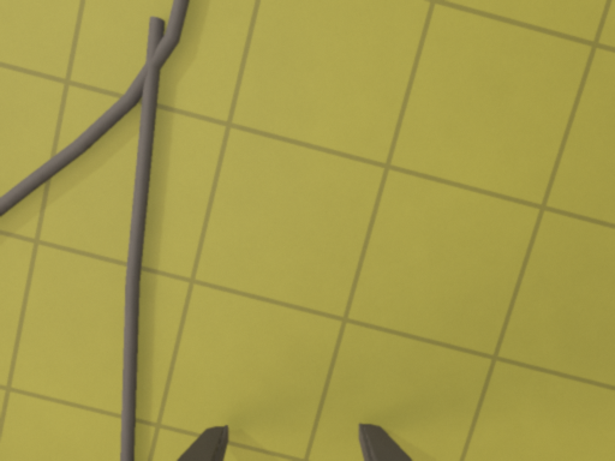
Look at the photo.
Query: In gripper-forward terms, how far away is the point at x=5, y=64 from the tips? Use centimeters.
Result: ~0.6 cm
Query: Does the point at x=23, y=113 appear on the right-hand side relative to the gripper? (yes/no)
Result: no
Query: What's the horizontal offset of the point at x=5, y=64 from the tool tip in this view? Use centimeters.
Result: left by 6.2 cm
Query: How far ahead of the fingertips is the point at x=23, y=113, measured along the gripper's pointing direction? Use centimeters.
Result: ~0.5 cm
